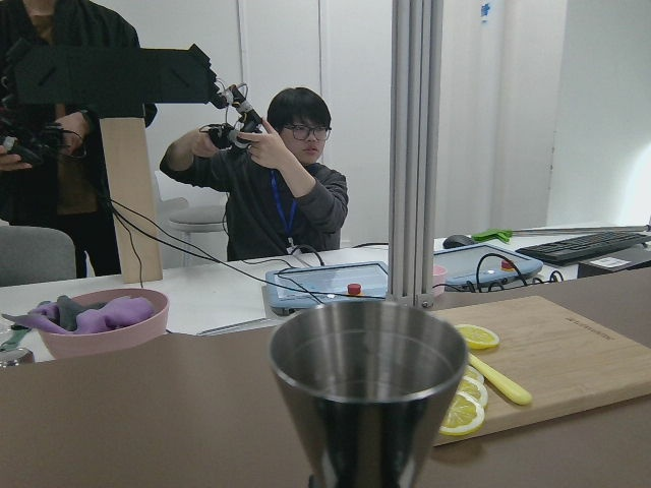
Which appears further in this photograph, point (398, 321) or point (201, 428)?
point (201, 428)

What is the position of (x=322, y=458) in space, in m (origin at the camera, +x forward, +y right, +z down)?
(0.108, -0.001, 0.049)

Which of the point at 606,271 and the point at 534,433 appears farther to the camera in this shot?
the point at 606,271

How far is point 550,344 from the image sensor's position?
1.870 ft

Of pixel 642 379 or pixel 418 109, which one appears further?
pixel 418 109

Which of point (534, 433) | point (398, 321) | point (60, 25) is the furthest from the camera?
point (60, 25)

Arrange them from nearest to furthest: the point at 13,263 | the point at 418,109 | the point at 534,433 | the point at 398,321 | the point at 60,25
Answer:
the point at 398,321
the point at 534,433
the point at 418,109
the point at 13,263
the point at 60,25

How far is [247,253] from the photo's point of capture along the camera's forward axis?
151.1 centimetres

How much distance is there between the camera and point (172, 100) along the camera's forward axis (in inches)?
43.70

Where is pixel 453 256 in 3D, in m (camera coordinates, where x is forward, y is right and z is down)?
(1.238, 0.332, 0.026)

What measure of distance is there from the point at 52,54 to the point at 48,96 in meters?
0.087

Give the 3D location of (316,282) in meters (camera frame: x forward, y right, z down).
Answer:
(1.058, -0.021, 0.079)

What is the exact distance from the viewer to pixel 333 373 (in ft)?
0.448

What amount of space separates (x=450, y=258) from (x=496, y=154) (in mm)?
1642

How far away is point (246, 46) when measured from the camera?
234.4 cm

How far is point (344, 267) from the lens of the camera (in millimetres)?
1150

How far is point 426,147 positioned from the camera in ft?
2.130

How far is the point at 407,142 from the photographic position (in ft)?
2.106

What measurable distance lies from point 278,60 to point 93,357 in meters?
2.121

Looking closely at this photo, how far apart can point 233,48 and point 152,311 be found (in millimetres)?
1915

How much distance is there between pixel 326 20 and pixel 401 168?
208.8 cm

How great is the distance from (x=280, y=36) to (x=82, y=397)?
2.241 m

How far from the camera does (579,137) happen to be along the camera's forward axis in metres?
2.377
